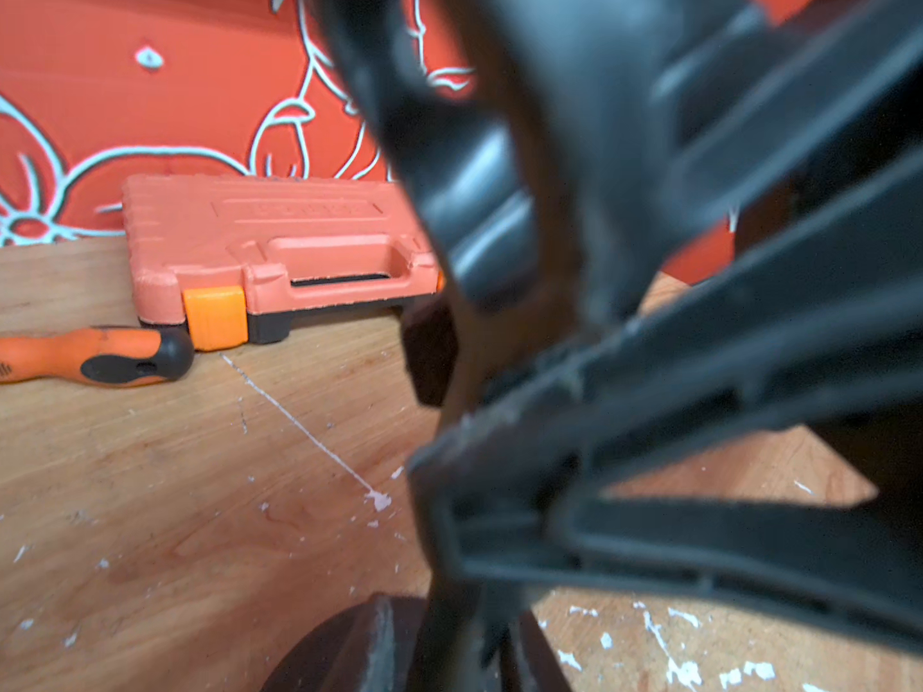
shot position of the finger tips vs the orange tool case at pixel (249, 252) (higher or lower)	lower
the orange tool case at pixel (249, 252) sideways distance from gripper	left: 135 mm
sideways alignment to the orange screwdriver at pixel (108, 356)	left: 188 mm
